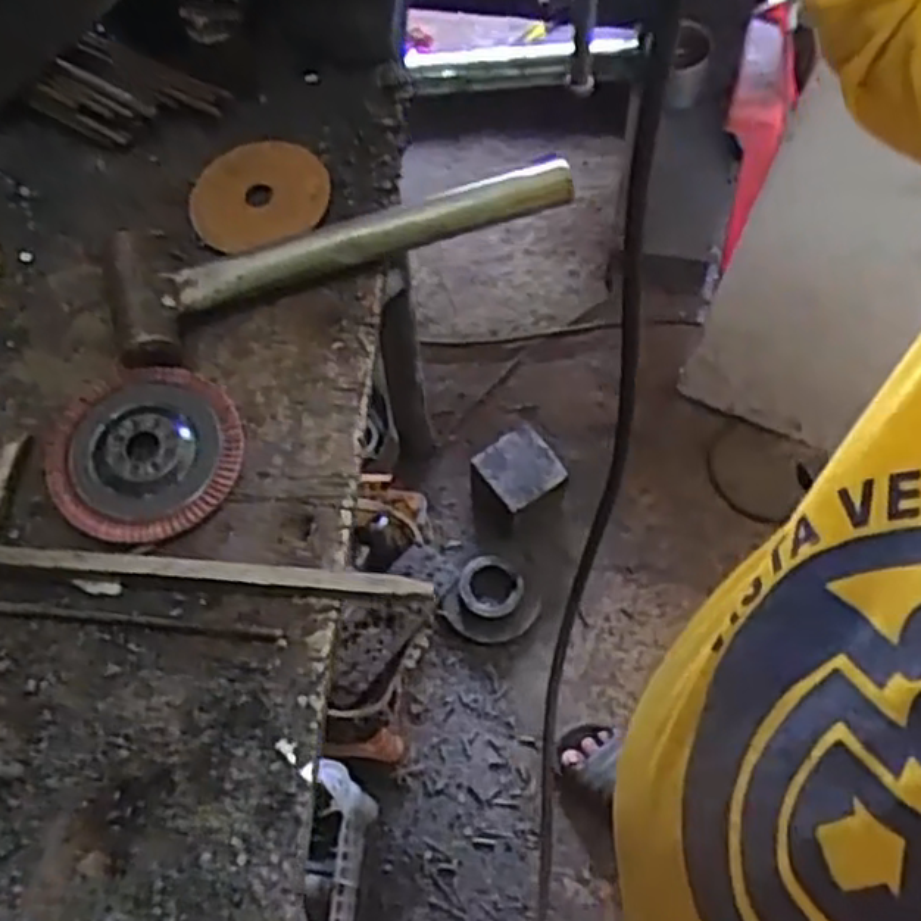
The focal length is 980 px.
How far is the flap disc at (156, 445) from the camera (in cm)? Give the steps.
Edges: (43, 455), (243, 455)
Actual size across the line of sight ≈ 9.6 cm
Apparent size = 243 - 43 = 200 px
Distance = focal length * actual size / apparent size = 980 * 9.6 / 200 = 47.0 cm
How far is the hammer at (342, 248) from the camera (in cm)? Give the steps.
Edges: (106, 275), (574, 198)
Actual size across the line of sight ≈ 24.8 cm
Apparent size = sqrt((574 - 106)^2 + (275 - 198)^2) = 474 px
Distance = focal length * actual size / apparent size = 980 * 24.8 / 474 = 51.3 cm
